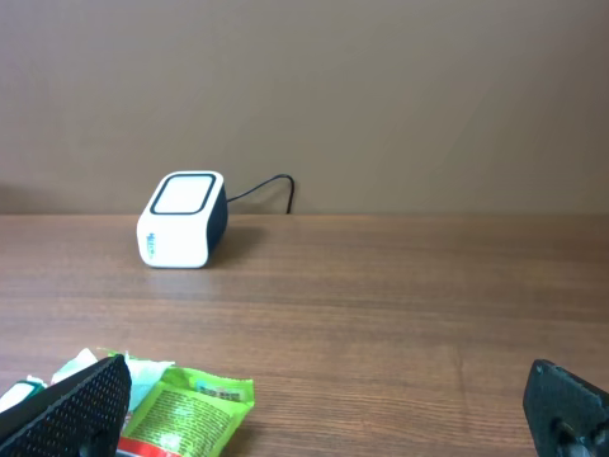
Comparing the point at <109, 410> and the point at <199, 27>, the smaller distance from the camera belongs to the point at <109, 410>.
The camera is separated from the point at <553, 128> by 530 mm.
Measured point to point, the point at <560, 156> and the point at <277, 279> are 420 mm apart.
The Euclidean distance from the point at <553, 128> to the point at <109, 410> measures 604 mm.
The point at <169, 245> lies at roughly 503 mm from the camera.
